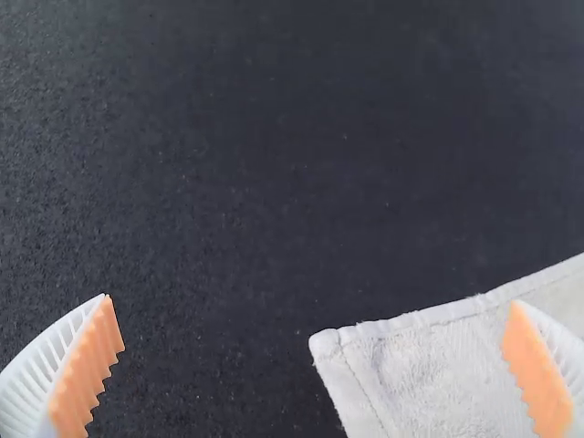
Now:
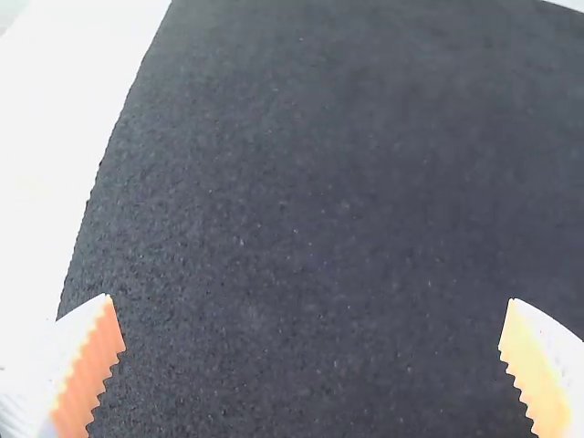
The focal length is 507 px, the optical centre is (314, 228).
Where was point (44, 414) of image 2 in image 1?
on the gripper
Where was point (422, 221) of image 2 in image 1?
[184, 110]
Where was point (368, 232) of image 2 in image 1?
[122, 130]
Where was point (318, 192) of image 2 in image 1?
[80, 99]
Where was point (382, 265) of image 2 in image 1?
[132, 164]
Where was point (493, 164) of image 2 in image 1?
[284, 43]
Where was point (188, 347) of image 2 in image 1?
out of view
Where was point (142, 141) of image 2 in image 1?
out of view
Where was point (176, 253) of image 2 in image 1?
out of view
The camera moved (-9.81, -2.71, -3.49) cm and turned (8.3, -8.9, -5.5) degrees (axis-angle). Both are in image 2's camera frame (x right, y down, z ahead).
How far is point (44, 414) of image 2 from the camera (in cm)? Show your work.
Match in image 1: it moves with the camera, so can't triangulate
Estimated depth ≈ 7.9 cm
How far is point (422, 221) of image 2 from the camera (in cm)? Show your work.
Match in image 1: (184, 110)
Lens distortion: too large to triangulate
Estimated depth ≈ 32.9 cm
